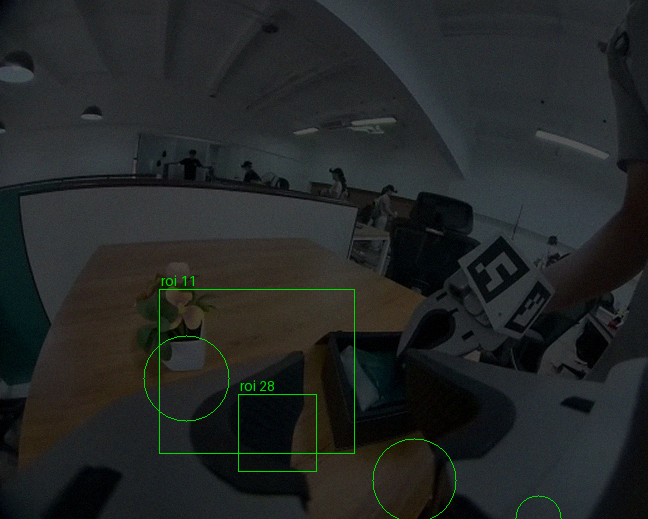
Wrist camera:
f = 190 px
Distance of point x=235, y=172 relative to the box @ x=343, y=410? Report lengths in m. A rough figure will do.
5.8 m
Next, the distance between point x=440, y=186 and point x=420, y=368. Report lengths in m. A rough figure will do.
4.7 m
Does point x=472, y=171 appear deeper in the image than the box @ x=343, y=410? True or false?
True
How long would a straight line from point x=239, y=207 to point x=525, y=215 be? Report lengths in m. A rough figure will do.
4.8 m
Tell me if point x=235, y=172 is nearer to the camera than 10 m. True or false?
True
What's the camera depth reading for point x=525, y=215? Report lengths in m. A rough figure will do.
2.5 m
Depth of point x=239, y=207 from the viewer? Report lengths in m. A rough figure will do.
0.9 m
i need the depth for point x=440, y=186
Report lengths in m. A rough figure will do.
3.6 m
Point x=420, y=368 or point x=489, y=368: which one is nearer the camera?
Point x=489, y=368
